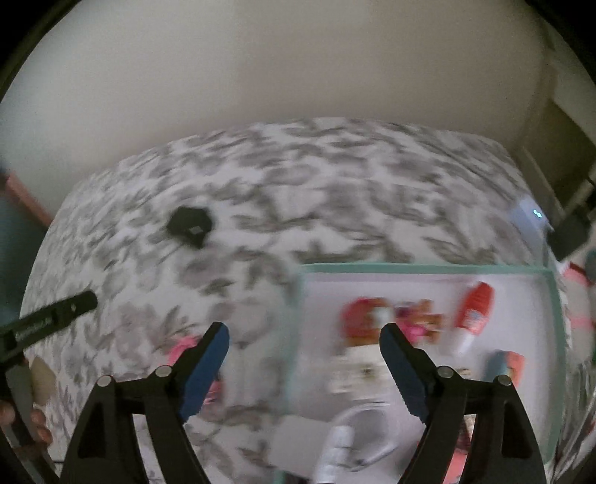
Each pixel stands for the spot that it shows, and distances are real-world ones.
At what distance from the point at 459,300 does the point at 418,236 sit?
7.9 centimetres

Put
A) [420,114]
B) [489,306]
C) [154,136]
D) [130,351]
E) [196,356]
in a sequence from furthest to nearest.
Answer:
[154,136] > [420,114] > [130,351] > [489,306] > [196,356]

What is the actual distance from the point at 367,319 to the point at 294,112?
0.39 m

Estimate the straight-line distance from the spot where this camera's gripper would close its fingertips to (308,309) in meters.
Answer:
0.07

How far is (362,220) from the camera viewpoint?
236 mm

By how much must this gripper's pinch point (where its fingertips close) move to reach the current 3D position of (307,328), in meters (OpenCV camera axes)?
(0.004, 0.020, 0.061)

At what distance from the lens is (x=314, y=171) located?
0.28 meters

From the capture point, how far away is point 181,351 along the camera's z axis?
0.597ft

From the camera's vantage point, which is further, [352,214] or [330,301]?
[352,214]

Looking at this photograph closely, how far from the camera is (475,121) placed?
29.5 cm

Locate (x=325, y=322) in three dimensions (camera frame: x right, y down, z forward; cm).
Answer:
(2.0, 5.2, 19.1)

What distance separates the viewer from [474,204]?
226mm

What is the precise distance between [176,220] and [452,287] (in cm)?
30.8

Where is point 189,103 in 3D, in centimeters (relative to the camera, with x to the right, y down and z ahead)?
(-23.4, -32.9, 34.8)

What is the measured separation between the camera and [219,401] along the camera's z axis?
171 millimetres

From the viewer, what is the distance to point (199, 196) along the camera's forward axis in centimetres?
28.9

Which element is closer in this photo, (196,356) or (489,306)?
(196,356)

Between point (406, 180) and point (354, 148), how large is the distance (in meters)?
0.09

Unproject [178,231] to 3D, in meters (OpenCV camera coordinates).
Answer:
(-0.139, -0.035, 0.230)

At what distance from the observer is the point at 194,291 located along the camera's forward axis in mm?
225

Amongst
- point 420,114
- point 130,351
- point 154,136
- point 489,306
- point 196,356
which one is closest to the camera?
point 196,356

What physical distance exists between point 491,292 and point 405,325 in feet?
0.35

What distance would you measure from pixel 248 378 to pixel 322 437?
0.299ft

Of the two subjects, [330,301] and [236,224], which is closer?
[330,301]

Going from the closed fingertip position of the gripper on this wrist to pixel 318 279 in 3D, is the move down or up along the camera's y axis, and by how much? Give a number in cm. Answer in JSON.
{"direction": "up", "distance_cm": 2.1}

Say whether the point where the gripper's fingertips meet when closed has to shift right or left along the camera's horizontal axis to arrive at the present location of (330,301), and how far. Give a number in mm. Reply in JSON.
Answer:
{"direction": "right", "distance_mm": 24}

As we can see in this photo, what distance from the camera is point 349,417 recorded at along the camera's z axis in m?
0.15
